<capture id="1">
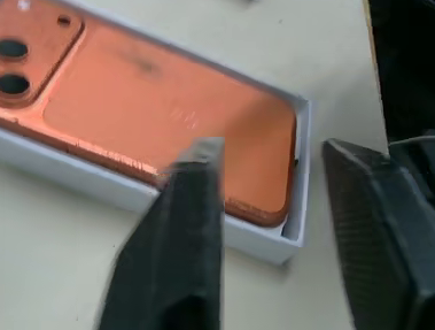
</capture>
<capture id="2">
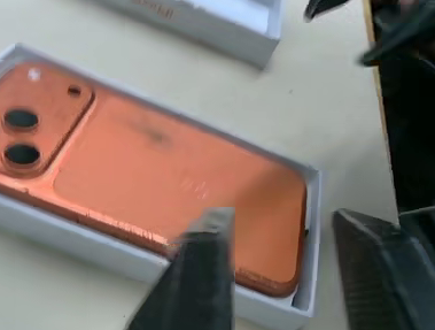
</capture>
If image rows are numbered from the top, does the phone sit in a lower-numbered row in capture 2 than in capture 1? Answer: no
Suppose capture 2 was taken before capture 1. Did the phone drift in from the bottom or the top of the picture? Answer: the bottom
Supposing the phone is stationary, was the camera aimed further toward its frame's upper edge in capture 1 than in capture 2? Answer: no
